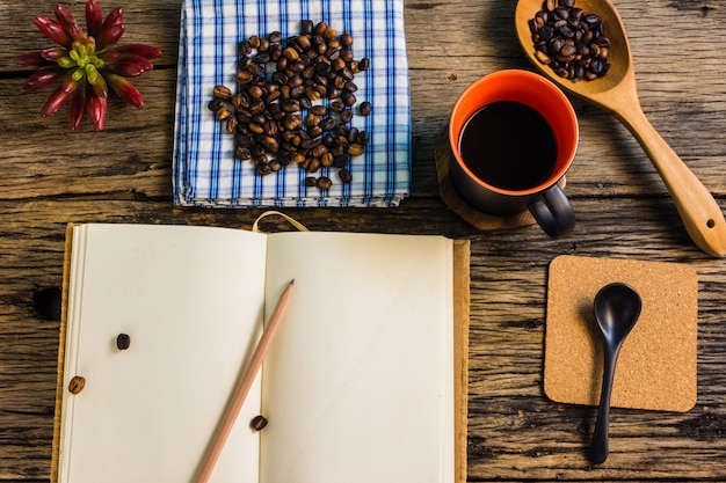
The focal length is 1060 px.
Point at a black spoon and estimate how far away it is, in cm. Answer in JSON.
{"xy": [614, 334], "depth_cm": 70.0}
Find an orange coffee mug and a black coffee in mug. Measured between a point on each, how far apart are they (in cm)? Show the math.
Orange coffee mug: pixel (515, 147), depth ~ 67.1 cm
Black coffee in mug: pixel (508, 146), depth ~ 67.2 cm
Offset across the image ~ 0.4 cm
Depth offset = 67.2 - 67.1 = 0.1 cm
Total distance = sqrt(offset across the image**2 + depth offset**2) = sqrt(0.4**2 + 0.1**2) = 0.4 cm
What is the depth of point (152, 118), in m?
0.729
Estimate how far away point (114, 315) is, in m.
0.675
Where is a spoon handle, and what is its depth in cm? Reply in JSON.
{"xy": [603, 411], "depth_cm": 69.1}
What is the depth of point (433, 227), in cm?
72.2
